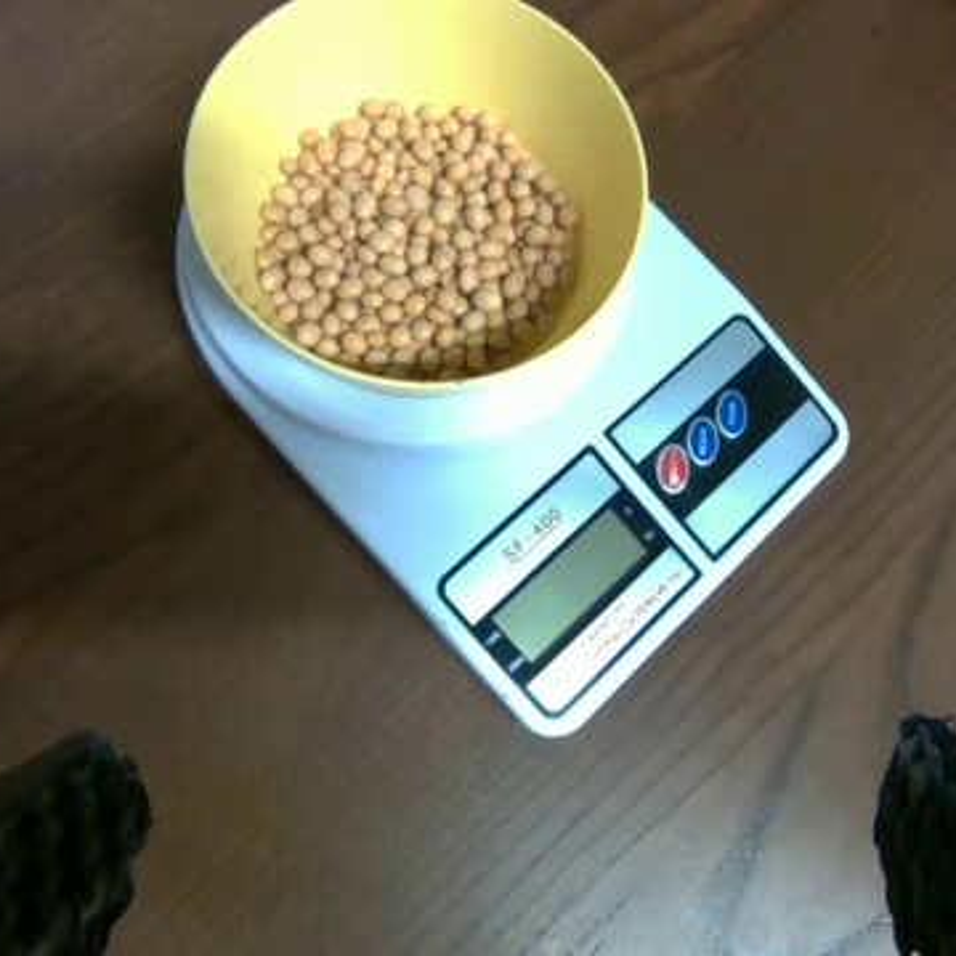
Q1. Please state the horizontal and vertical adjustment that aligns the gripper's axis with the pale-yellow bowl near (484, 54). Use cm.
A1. left 1 cm, up 7 cm

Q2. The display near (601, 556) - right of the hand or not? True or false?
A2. true

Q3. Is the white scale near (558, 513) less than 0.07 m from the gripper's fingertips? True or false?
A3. false

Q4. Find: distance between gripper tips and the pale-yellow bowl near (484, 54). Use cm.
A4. about 22 cm

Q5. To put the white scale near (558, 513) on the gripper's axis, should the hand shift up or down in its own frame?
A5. down

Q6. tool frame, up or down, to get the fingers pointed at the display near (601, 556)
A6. down

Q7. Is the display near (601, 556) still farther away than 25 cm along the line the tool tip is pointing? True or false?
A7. false

